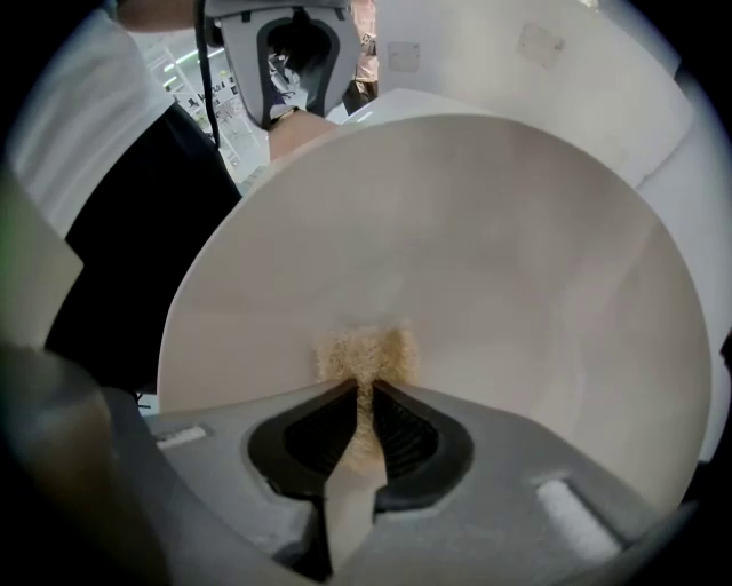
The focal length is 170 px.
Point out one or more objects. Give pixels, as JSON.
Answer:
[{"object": "tan sponge", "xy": [363, 354]}]

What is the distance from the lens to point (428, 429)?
5.4cm

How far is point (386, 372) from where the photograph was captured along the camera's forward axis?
11.1 cm
